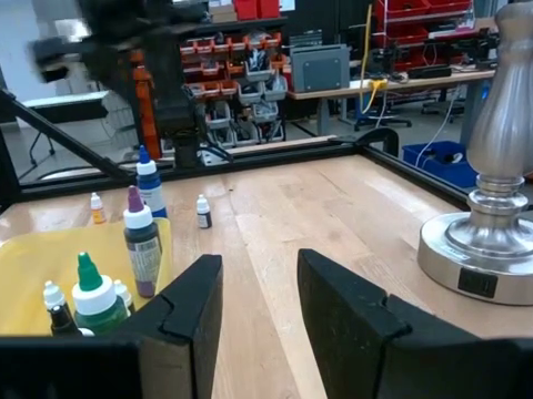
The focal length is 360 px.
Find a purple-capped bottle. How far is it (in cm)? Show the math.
Pixel: (141, 227)
Opposite edges: (127, 244), (159, 238)
Span in pixels = √((159 − 127)² + (244 − 238)²) = 33 px
Real span ≈ 3.2 cm
Distance from the camera = focal length × real span ÷ span in pixels = 360 × 3.2 ÷ 33 = 34.9 cm
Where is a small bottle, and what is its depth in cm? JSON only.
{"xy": [102, 311], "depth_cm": 24.2}
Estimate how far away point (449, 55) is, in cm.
343.0
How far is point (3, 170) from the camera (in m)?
0.69
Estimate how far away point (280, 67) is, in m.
2.29
